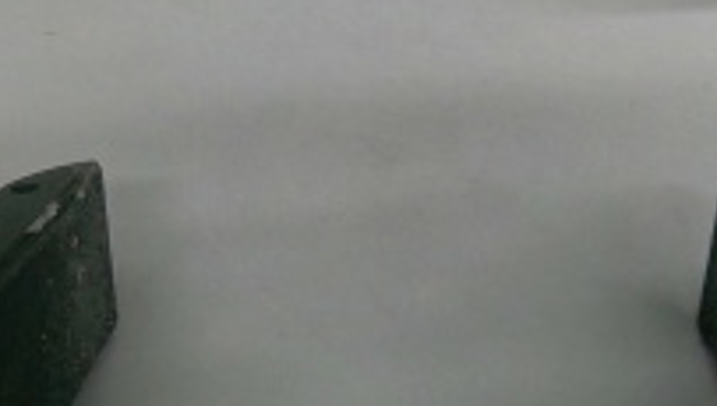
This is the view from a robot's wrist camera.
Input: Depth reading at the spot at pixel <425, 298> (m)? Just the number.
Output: 0.105
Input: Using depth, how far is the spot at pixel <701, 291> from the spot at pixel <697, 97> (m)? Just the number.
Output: 0.033
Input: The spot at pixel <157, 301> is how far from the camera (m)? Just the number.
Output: 0.101
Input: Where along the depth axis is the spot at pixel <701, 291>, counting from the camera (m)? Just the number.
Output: 0.104
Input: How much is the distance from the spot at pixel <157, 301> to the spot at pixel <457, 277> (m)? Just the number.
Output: 0.041
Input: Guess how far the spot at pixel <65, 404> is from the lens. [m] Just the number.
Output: 0.079
